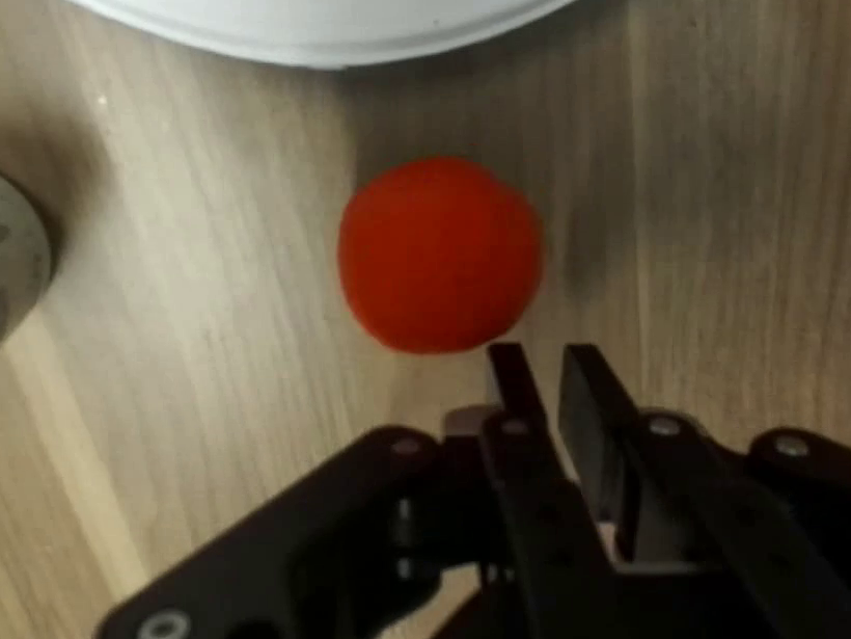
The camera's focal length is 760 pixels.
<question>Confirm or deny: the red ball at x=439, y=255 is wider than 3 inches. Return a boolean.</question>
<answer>false</answer>
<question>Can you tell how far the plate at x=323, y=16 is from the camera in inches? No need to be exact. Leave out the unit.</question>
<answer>6</answer>
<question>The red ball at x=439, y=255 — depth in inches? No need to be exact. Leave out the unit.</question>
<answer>6</answer>
